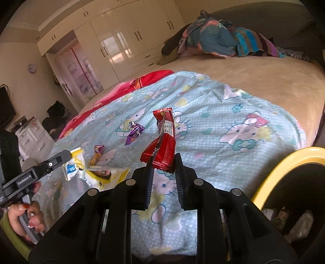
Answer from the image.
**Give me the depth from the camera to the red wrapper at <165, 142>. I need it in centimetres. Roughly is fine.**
11 cm

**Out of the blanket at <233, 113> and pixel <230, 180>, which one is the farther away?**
The blanket at <233, 113>

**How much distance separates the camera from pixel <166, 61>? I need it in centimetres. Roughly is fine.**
137 cm

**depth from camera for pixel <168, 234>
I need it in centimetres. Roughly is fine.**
13 cm

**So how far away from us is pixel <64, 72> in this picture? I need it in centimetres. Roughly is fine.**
231 cm

